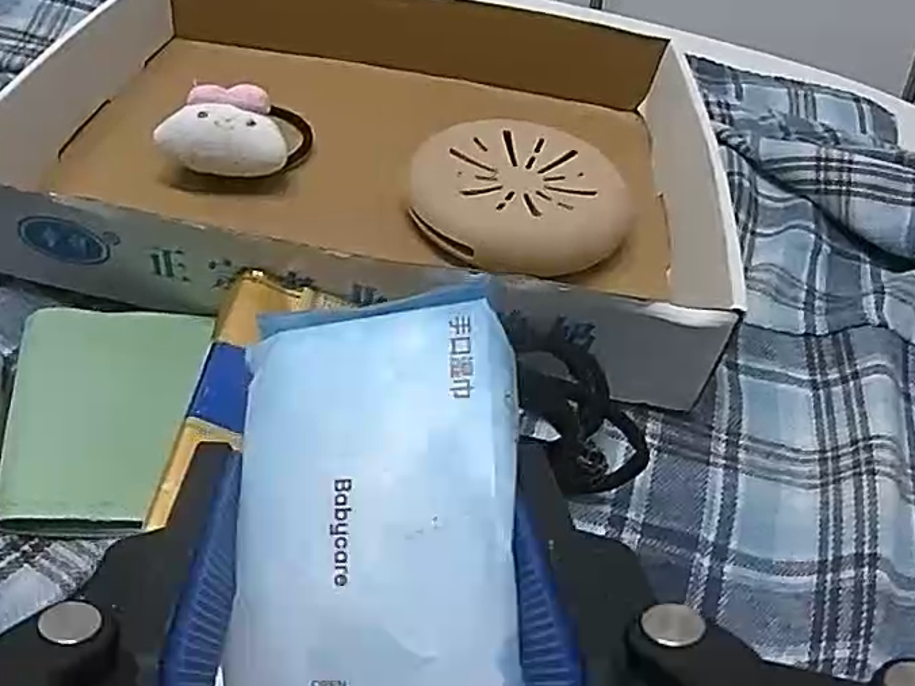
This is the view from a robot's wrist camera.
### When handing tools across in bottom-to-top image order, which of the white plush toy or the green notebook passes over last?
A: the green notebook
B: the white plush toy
B

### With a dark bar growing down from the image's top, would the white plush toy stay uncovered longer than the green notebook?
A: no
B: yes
A

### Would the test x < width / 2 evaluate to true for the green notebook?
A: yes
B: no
A

